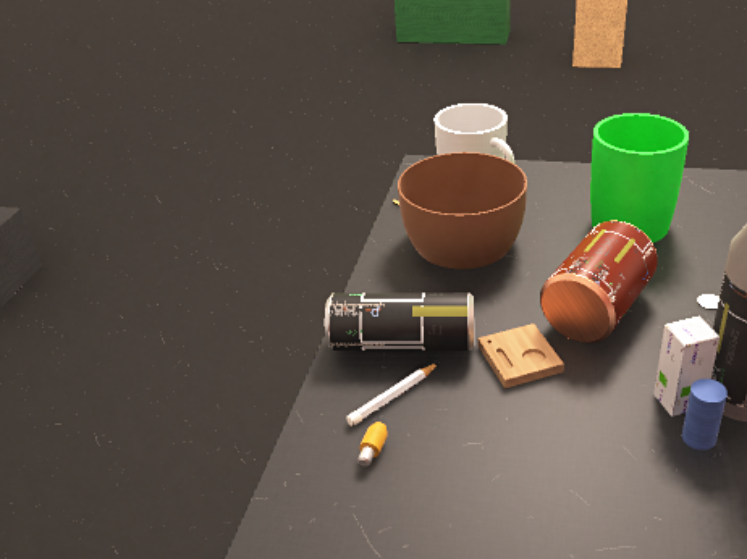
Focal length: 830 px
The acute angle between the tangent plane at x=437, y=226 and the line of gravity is 2 deg.
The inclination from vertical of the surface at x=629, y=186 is 1 deg.
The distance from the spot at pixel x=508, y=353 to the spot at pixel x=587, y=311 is 8.0 centimeters.
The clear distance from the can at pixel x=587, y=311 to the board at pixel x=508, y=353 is 1.2 centimeters.
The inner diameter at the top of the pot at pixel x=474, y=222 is 13.2 centimeters.
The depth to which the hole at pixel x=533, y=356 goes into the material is 0.4 centimeters.
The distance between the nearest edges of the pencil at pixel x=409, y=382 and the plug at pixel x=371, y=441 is 1.6 centimeters.
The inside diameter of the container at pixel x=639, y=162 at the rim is 8.7 centimeters.
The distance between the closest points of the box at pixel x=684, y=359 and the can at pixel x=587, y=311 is 6.0 centimeters.
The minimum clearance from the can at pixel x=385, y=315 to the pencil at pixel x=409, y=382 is 1.2 centimeters.
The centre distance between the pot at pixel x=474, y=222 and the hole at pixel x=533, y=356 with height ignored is 21.4 centimeters.
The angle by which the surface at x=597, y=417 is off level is 0 deg.
